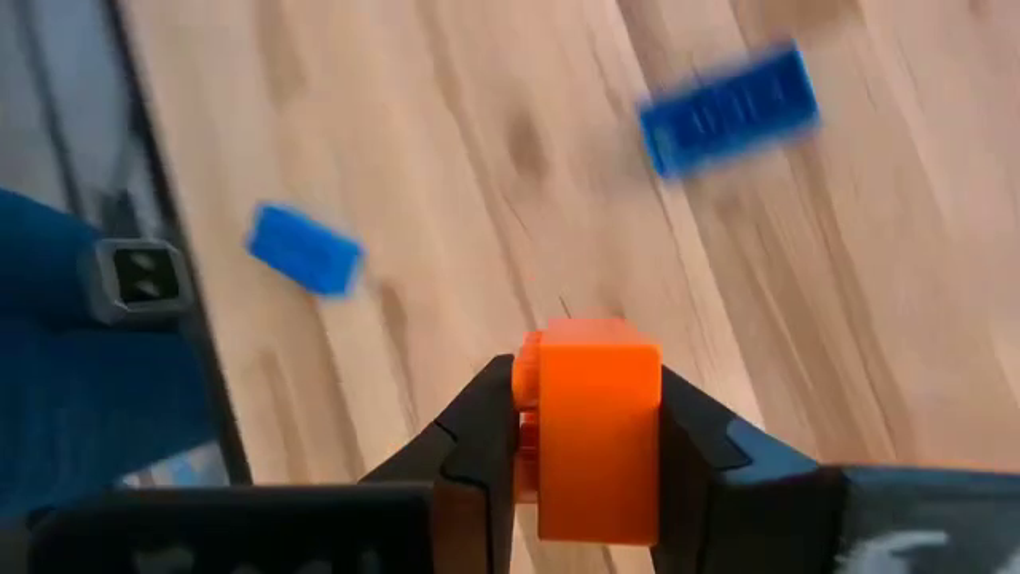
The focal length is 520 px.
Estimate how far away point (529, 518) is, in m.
0.267
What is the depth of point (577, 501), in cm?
8.0
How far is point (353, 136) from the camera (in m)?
0.302
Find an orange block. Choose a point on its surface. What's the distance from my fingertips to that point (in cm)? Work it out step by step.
Where the fingertips would meet: at (570, 376), depth ≈ 10.9 cm
Orange block: at (593, 423), depth ≈ 8.0 cm
Forward = object depth − fingertip depth = 8.0 − 10.9 = -2.9 cm
Right of the fingertips ≈ 0.1 cm
Down from the fingertips ≈ 0.2 cm
Straight-line distance = √(forward² + right² + down²) = √((-2.9)² + 0.1² + 0.2²) = 2.9 cm
